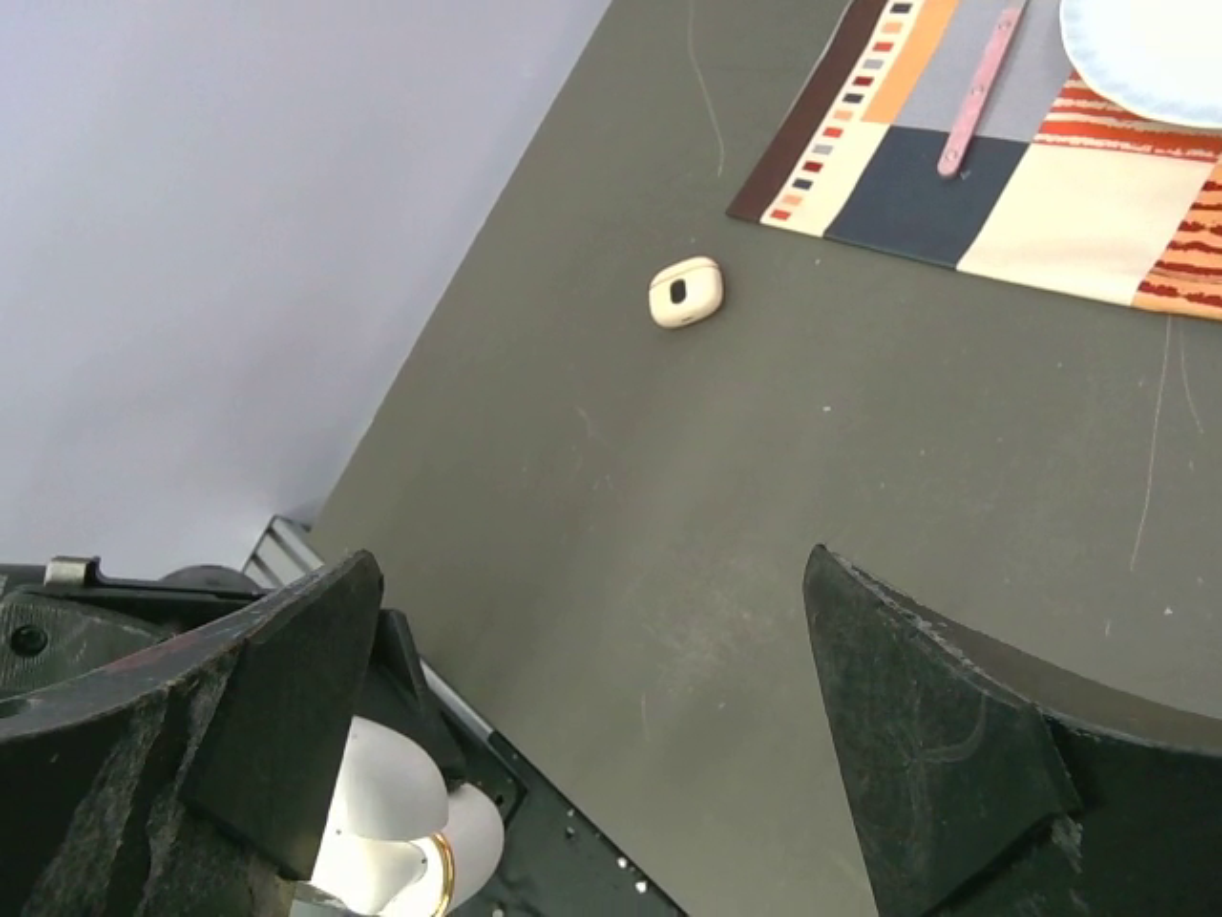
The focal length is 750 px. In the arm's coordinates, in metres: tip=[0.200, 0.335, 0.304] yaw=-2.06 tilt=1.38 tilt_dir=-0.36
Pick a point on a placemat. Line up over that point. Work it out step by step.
Placemat: at (1089, 199)
Spot straight below the gripper: (914, 729)
Gap right in the image ≈ 0.142 m
Gap up in the image ≈ 0.263 m
Image right, in the arm's axes = (cos(yaw), sin(yaw)) = (cos(-2.06), sin(-2.06)) = (-0.470, -0.883)
Image up, in the arm's axes = (-sin(yaw), cos(yaw)) = (0.883, -0.470)
Move = gap right × image right + gap up × image up = 0.142 × (-0.470, -0.883) + 0.263 × (0.883, -0.470) = (0.165, -0.249) m
Goal = tip + move = (0.200, 0.335) + (0.165, -0.249) = (0.365, 0.086) m
Distance to move = √(0.165² + (-0.249)²) = 0.299 m
Lined up to begin with (within 0.02 m)? 0.299 ≥ 0.02, so no
